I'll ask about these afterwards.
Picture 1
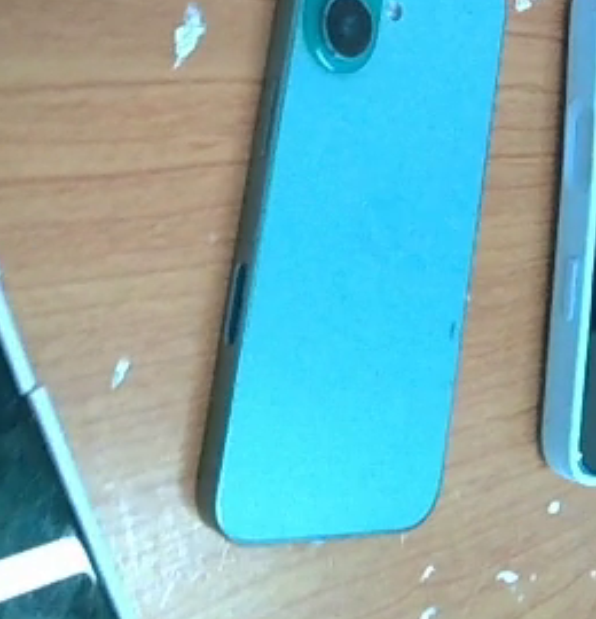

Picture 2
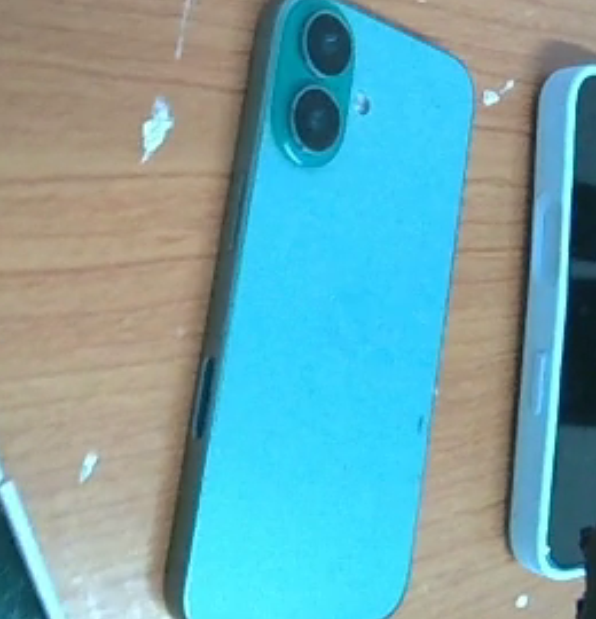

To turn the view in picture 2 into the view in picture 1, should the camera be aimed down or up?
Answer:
down
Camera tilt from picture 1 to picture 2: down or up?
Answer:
up
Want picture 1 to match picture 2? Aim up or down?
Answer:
up
